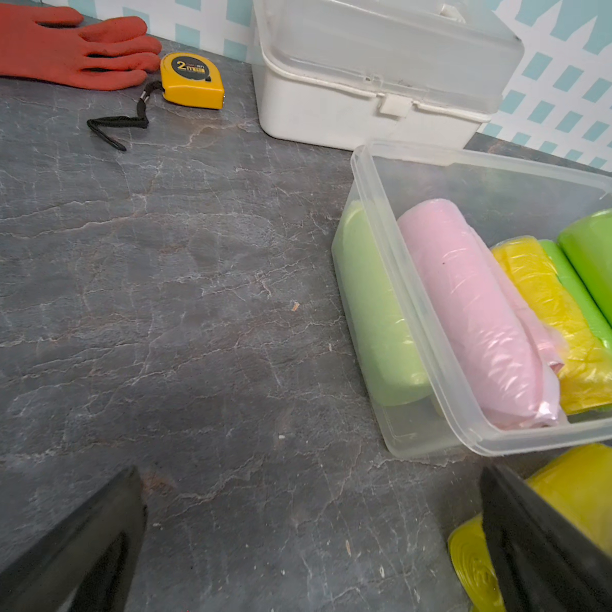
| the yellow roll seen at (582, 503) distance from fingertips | 7.7 inches. |
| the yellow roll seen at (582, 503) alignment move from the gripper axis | 6.2 inches to the right, then 3.9 inches down. |
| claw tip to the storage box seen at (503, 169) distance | 11.7 inches. |
